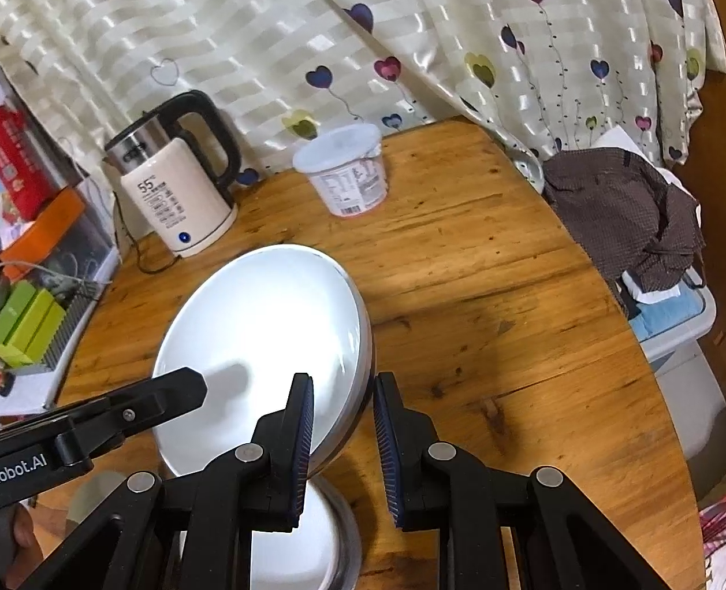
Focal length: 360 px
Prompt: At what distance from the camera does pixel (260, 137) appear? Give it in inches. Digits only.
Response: 22.8

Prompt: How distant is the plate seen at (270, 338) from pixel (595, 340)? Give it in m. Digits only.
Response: 0.241

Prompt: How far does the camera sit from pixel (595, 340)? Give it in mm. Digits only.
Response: 237

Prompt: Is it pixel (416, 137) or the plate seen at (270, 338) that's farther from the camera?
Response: pixel (416, 137)

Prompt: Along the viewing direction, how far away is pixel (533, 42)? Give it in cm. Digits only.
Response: 50.9

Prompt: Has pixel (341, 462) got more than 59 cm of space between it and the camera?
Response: Nope

